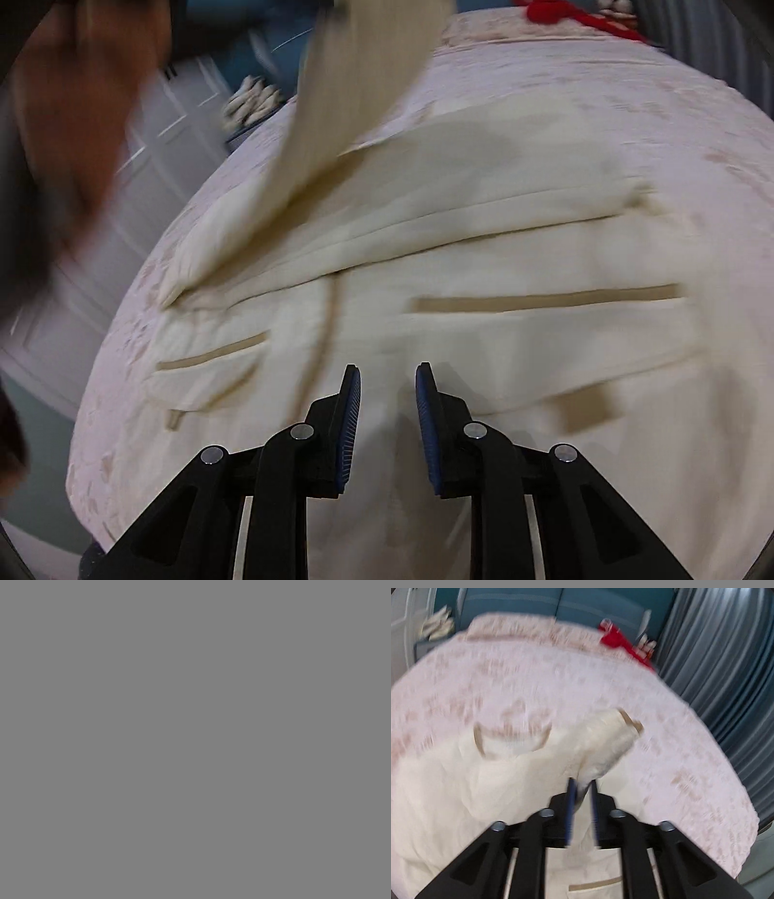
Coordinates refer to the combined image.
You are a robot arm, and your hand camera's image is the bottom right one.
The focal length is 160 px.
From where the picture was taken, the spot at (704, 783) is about 46.5 cm away.
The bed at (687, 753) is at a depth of 55.7 cm.
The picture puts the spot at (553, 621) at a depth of 99.0 cm.
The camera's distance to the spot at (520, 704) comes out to 43.7 cm.
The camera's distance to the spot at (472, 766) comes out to 24.2 cm.
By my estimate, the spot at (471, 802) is 20.7 cm from the camera.
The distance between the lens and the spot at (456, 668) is 46.4 cm.
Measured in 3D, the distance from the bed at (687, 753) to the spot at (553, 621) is 127.9 cm.
